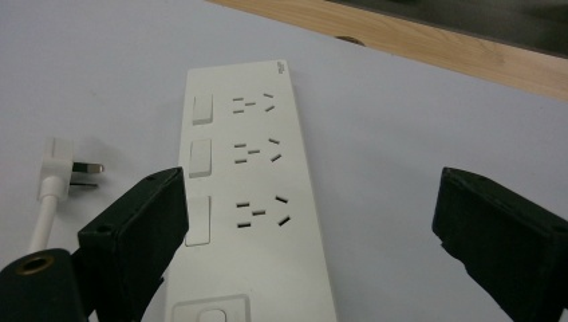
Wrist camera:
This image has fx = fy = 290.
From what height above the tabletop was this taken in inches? 7.2 inches.
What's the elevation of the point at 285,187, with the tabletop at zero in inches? 1.0 inches.
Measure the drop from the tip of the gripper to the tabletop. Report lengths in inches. 3.4 inches.
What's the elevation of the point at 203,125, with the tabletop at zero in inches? 1.0 inches.
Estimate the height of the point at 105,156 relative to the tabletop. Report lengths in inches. 0.0 inches.
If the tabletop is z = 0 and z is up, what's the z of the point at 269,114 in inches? 1.0 inches.
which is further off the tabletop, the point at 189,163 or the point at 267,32 The point at 189,163.
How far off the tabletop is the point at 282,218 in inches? 1.0 inches.
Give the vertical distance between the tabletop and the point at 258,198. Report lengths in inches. 1.0 inches.
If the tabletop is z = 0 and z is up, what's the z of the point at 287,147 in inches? 1.0 inches.
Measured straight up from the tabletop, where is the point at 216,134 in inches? 1.0 inches.
